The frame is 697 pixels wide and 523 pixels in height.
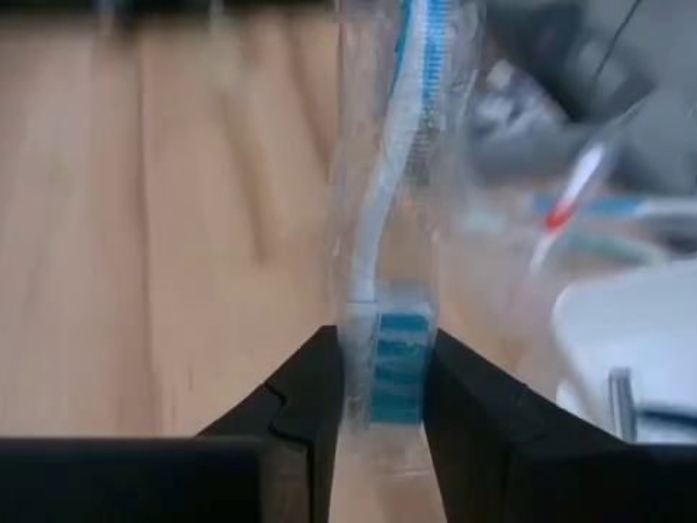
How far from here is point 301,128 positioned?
411 mm

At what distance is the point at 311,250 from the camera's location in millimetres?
336

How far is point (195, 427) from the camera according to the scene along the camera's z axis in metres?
0.258

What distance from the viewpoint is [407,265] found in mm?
98

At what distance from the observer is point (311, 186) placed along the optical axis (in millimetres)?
372

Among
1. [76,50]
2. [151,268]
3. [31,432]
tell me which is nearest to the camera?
[31,432]

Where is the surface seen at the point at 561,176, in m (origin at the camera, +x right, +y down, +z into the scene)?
(0.160, -0.064, 0.354)

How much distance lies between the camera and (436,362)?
0.089 m

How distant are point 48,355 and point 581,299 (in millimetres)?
300

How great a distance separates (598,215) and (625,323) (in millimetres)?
82

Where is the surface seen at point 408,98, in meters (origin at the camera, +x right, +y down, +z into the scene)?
(0.011, -0.031, 0.089)

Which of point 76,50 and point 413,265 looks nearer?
point 413,265

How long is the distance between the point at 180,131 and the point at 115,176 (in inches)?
2.70

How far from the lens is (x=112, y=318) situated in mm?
290

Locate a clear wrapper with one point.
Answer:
(389,218)

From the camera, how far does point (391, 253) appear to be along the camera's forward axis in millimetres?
98

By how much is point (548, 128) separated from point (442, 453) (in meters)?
0.325

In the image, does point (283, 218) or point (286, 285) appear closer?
point (286, 285)
